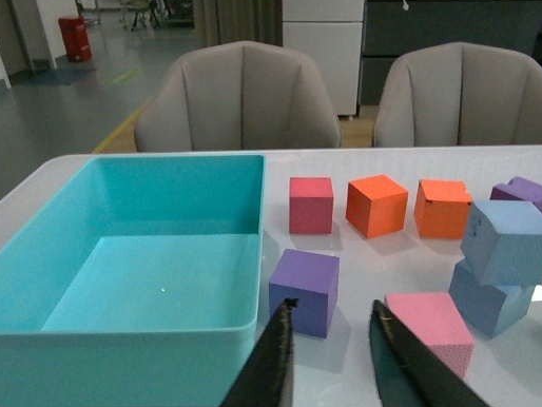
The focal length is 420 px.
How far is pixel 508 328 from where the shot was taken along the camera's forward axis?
420 millimetres

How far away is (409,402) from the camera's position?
0.073m

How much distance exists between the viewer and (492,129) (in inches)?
38.13

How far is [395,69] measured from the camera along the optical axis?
38.65 inches

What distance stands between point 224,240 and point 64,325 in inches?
8.48

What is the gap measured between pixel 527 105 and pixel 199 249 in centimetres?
82.1

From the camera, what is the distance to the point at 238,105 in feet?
3.362

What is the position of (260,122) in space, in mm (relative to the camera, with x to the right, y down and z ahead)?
(-23, -193, 1013)

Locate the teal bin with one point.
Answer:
(103, 360)

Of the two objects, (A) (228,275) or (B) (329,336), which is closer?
(B) (329,336)

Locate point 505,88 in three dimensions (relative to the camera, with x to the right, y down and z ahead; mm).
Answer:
(539, -265, 952)

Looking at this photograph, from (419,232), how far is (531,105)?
23.15 inches

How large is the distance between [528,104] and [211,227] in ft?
2.580

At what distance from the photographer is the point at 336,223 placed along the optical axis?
1.981 feet

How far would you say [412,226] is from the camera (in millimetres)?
592

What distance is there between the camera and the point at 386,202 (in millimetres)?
546

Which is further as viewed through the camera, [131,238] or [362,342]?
[131,238]

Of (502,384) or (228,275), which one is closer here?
(502,384)
